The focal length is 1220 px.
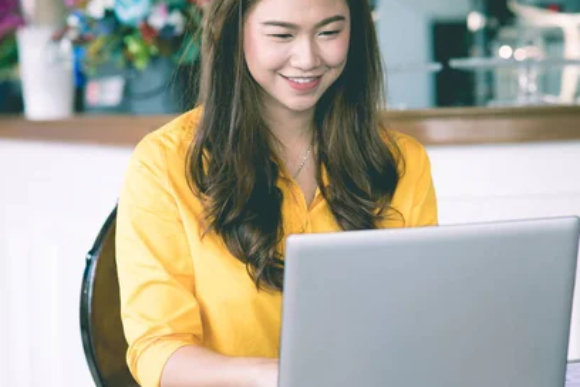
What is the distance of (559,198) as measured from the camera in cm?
261

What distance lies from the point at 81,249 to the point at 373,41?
4.79ft

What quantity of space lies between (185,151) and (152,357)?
0.35 meters

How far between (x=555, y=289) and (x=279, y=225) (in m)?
0.62

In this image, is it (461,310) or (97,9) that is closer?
(461,310)

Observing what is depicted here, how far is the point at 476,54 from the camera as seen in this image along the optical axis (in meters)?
4.07

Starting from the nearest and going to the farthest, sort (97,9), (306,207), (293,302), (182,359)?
(293,302) → (182,359) → (306,207) → (97,9)

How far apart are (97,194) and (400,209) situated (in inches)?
54.8

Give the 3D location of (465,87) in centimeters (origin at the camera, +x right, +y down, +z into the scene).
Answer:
(59, -36, 411)

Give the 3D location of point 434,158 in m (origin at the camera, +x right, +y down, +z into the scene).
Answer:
(0.31, -0.07, 2.60)

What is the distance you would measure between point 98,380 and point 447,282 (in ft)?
2.51

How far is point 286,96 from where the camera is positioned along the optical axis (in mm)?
1780

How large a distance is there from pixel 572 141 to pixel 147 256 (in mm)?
1214

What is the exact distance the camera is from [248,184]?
1807 millimetres

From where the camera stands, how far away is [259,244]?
1773 millimetres

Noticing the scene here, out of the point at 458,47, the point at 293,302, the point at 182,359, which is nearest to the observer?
the point at 293,302

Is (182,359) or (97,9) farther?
(97,9)

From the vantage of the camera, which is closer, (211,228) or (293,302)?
(293,302)

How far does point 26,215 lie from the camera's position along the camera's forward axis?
3.68 meters

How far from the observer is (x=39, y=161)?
12.0ft

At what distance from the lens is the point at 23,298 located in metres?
3.71

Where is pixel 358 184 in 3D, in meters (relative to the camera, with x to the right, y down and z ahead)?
(0.11, -0.01, 1.91)

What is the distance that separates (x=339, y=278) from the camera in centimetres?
121
